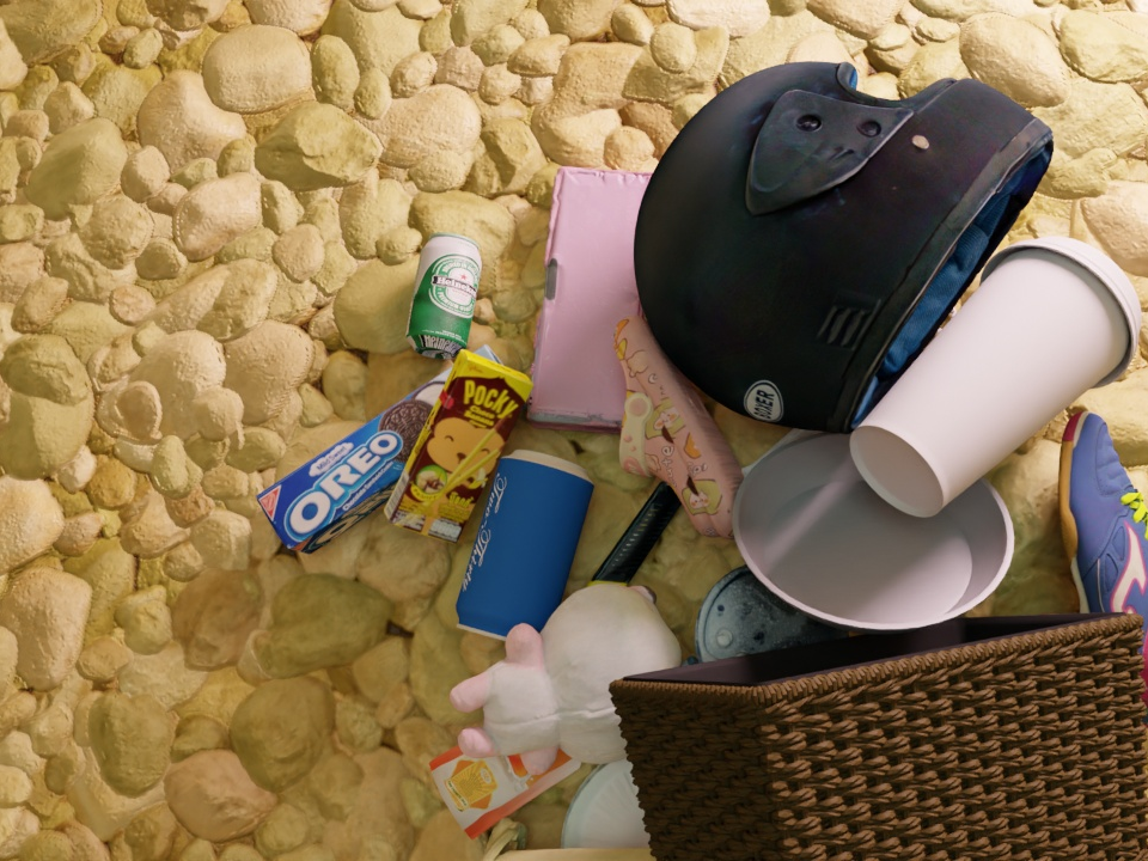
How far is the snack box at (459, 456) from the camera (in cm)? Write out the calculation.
Opposite edges: (500, 363), (418, 532)
Actual size ≈ 14.9 cm
Size in the image = √((500 - 418)² + (532 - 363)²) = 188 px
Focal length ≈ 1100 px
Distance = focal length × actual size / size in the image = 1100 × 14.9 / 188 = 87.2 cm
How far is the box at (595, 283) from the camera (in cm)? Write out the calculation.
Opposite edges: (605, 170), (575, 427)
Actual size ≈ 22.1 cm
Size in the image = √((605 - 575)² + (427 - 170)²) = 259 px
Distance = focal length × actual size / size in the image = 1100 × 22.1 / 259 = 93.9 cm
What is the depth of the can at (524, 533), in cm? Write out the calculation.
Opposite edges: (551, 456), (497, 639)
Actual size ≈ 15.2 cm
Size in the image = √((551 - 497)² + (639 - 456)²) = 191 px
Distance = focal length × actual size / size in the image = 1100 × 15.2 / 191 = 87.5 cm
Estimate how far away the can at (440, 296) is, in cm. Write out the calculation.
Opposite edges: (456, 234), (433, 358)
Actual size ≈ 10.8 cm
Size in the image = √((456 - 433)² + (358 - 234)²) = 126 px
Distance = focal length × actual size / size in the image = 1100 × 10.8 / 126 = 94.3 cm
